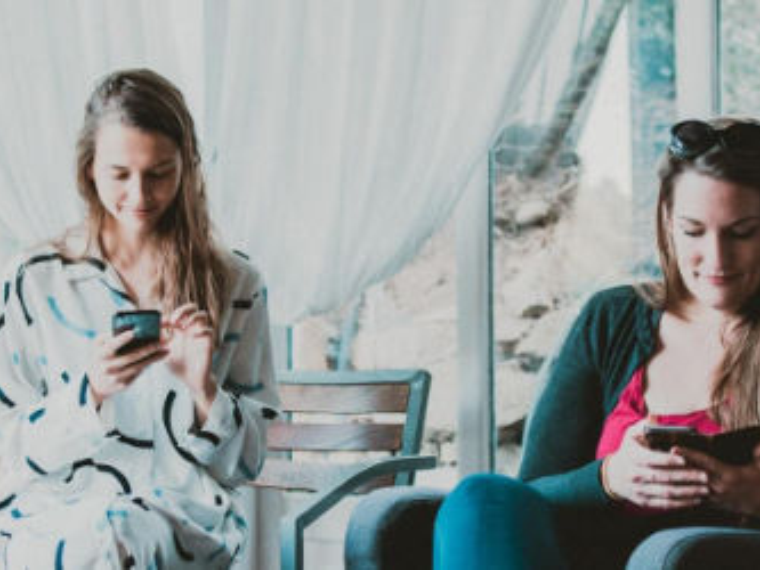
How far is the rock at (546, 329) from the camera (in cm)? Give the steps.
Endpoints: (579, 301), (534, 353)
Actual size ≈ 15.7 cm
Size in pixels = √((579 - 534)² + (353 - 301)²) = 69 px
Focal length ≈ 1160 px
Distance from the camera = focal length × actual size / size in pixels = 1160 × 15.7 / 69 = 263.9 cm
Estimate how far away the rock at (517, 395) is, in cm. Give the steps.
Endpoints: (505, 361), (505, 427)
Actual size ≈ 15.2 cm
Size in pixels = 427 - 361 = 66 px
Distance from the camera = focal length × actual size / size in pixels = 1160 × 15.2 / 66 = 267.2 cm
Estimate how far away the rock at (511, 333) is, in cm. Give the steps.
Endpoints: (493, 326), (532, 326)
Actual size ≈ 9.1 cm
Size in pixels = 532 - 493 = 39 px
Distance from the camera = focal length × actual size / size in pixels = 1160 × 9.1 / 39 = 270.7 cm
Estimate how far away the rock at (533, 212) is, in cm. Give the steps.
Endpoints: (514, 214), (551, 214)
Actual size ≈ 8.6 cm
Size in pixels = 551 - 514 = 37 px
Distance from the camera = focal length × actual size / size in pixels = 1160 × 8.6 / 37 = 269.6 cm
